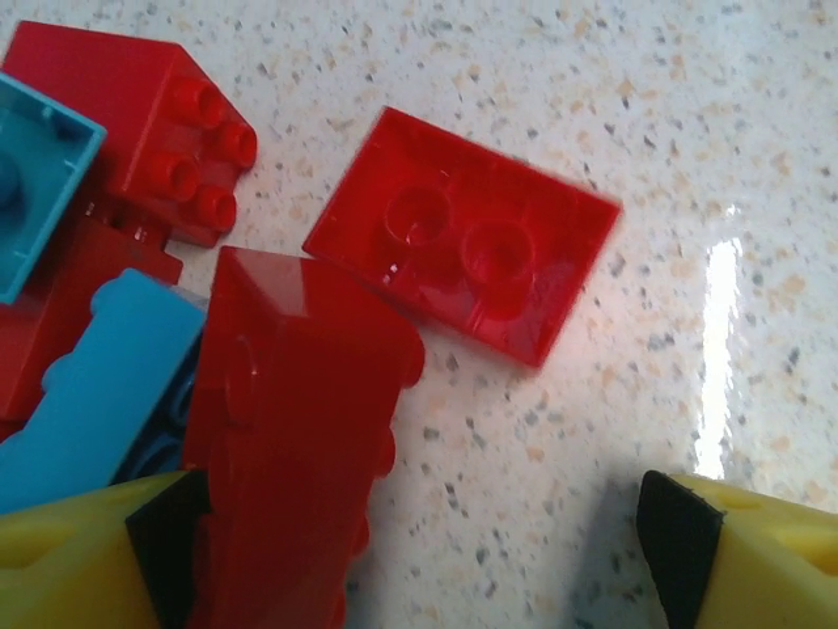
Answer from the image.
With depth held fixed, what translation aligns the gripper with the light blue brick at (85, 387) in centimetres? 5.8 centimetres to the left, 2.3 centimetres up
how far forward along the tool axis is the studded red brick at (157, 118) relative to the finger tips
I need it in centimetres. 3.3 centimetres
lateral/vertical alignment correction for the studded red brick at (157, 118)
I need it in centimetres. 5.1 centimetres to the left, 6.2 centimetres up
please estimate depth for the light blue brick at (85, 387)
I need it in centimetres. 8.5 centimetres
